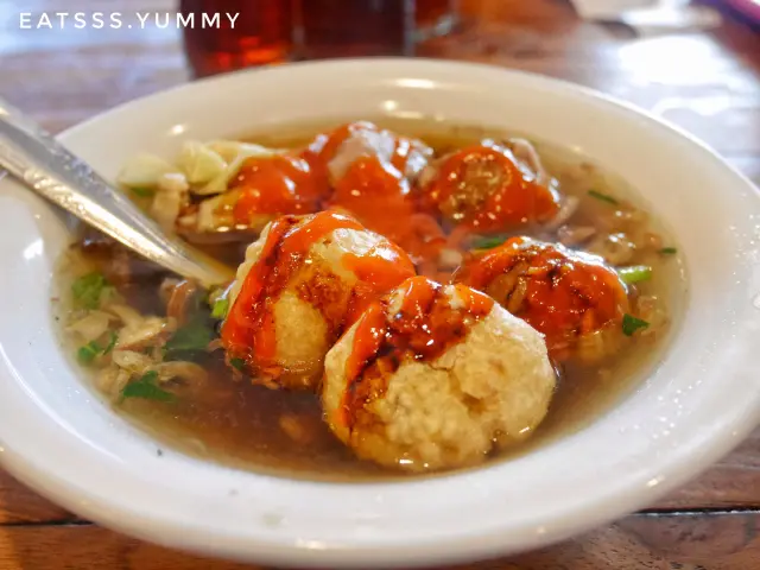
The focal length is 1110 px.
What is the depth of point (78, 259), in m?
0.315
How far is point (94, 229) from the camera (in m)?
0.318
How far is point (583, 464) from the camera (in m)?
0.224
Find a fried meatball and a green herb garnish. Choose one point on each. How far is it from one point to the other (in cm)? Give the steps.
Fried meatball: pixel (436, 379), depth ≈ 24.1 cm
Green herb garnish: pixel (146, 388), depth ≈ 27.9 cm
Difference across the image ≈ 7.1 cm
Depth difference = 27.9 − 24.1 = 3.8 cm
Straight-line distance = √(difference across the image² + depth difference²) = √(7.1² + 3.8²) = 8.1 cm
